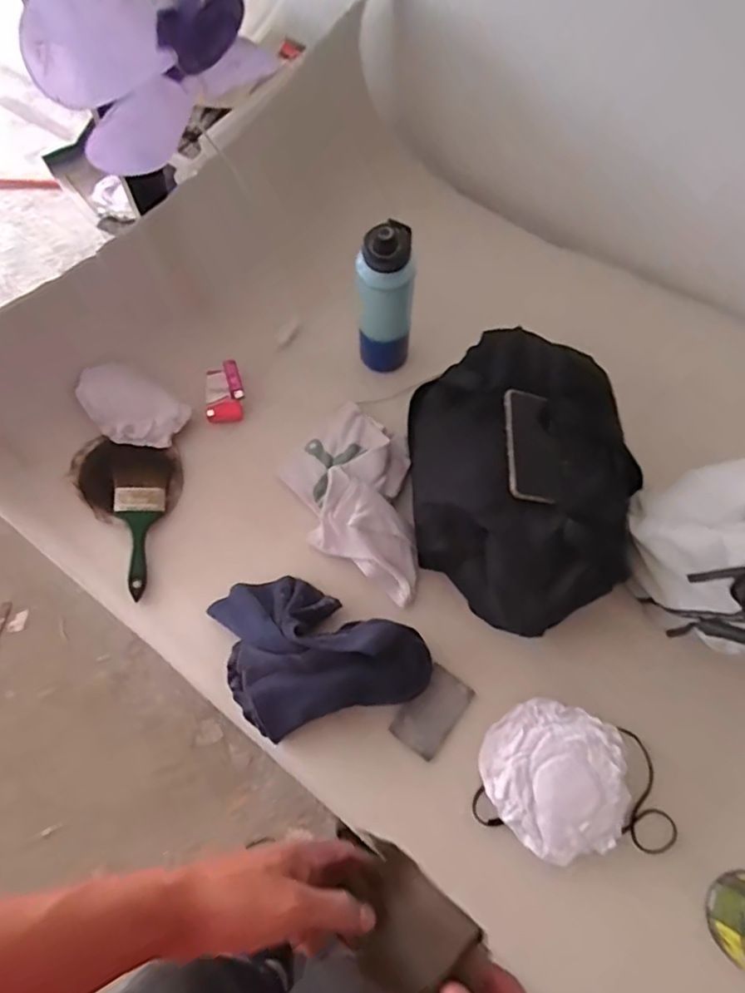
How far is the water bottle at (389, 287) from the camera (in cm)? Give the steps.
Edges: (386, 221), (386, 373)
True size: about 23.0 cm
Apparent size = 373 - 221 = 152 px
Focal length: about 600 px
Distance = focal length * true size / apparent size = 600 * 23.0 / 152 = 90.8 cm
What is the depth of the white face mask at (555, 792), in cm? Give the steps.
Edges: (554, 700), (554, 865)
True size: about 21.6 cm
Apparent size = 865 - 700 = 165 px
Distance = focal length * true size / apparent size = 600 * 21.6 / 165 = 78.5 cm
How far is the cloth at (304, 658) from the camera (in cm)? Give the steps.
Edges: (232, 698), (422, 638)
True size: about 27.3 cm
Apparent size = sqrt((422 - 232)^2 + (698 - 638)^2) = 199 px
Distance = focal length * true size / apparent size = 600 * 27.3 / 199 = 82.3 cm
